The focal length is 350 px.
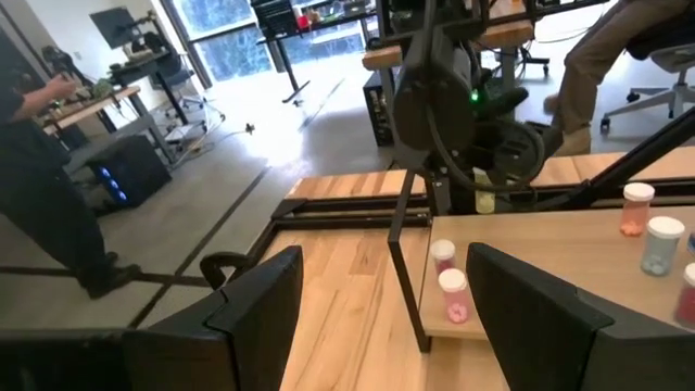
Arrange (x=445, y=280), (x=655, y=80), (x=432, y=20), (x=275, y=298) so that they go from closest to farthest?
(x=275, y=298) < (x=432, y=20) < (x=445, y=280) < (x=655, y=80)

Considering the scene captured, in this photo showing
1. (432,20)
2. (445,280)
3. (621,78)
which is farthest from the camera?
(621,78)

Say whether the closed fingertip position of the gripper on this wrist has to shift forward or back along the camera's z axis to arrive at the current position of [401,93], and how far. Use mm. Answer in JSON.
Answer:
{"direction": "forward", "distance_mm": 143}

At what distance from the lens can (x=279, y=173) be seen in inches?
111.19

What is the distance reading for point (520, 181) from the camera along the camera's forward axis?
316 millimetres

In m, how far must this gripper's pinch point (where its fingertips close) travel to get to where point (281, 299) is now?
0.04

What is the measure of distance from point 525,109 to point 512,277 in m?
2.81

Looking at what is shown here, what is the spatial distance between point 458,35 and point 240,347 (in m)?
0.28

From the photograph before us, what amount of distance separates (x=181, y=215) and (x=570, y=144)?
105.39 inches

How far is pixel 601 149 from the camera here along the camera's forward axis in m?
1.97

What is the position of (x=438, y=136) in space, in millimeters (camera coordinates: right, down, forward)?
(66, -48, 268)

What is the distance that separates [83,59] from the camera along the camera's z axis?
3401 millimetres

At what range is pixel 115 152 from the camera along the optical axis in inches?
112.10

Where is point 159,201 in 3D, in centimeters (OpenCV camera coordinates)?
(-164.2, 2.2, 299.4)

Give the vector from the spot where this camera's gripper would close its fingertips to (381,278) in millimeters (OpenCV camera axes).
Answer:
(35, 99, 414)

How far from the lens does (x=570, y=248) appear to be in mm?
418

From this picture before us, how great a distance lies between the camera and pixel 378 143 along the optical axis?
107.94 inches

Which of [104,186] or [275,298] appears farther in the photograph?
[104,186]

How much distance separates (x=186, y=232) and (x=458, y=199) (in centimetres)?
232.4

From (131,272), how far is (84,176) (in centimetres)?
139.1

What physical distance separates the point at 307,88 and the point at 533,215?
14.481 feet

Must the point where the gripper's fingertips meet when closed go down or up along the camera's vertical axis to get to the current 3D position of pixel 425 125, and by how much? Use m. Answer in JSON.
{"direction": "up", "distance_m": 0.074}

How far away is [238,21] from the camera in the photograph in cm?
439.4

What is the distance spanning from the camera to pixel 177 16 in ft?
14.81

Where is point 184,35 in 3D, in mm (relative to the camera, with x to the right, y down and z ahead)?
(-2196, -2150, 4588)

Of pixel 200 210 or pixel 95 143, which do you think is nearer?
pixel 200 210
